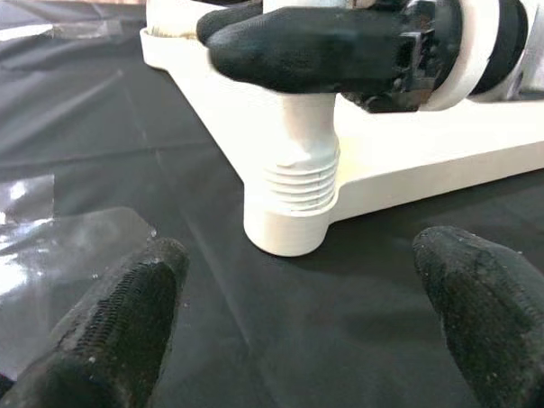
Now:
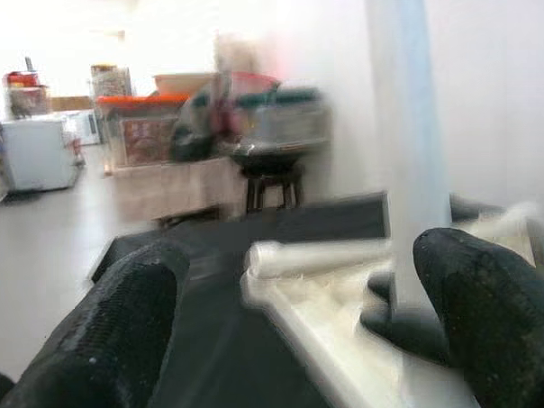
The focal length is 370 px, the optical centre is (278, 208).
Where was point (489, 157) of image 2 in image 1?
out of view
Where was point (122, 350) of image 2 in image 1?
on the gripper
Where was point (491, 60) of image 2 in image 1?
out of view
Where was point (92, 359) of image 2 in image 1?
on the gripper
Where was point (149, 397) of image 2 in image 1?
on the gripper
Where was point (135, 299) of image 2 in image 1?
on the gripper
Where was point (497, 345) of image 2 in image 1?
on the gripper
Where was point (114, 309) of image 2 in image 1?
on the gripper
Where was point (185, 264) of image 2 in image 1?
on the gripper
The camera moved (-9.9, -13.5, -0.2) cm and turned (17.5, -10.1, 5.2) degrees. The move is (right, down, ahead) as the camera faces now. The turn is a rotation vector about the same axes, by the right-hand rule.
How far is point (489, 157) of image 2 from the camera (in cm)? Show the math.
Match in image 1: out of view, so can't triangulate
Estimated depth: about 86.3 cm
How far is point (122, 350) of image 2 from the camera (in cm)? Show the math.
Match in image 1: it moves with the camera, so can't triangulate
Estimated depth: about 6.4 cm
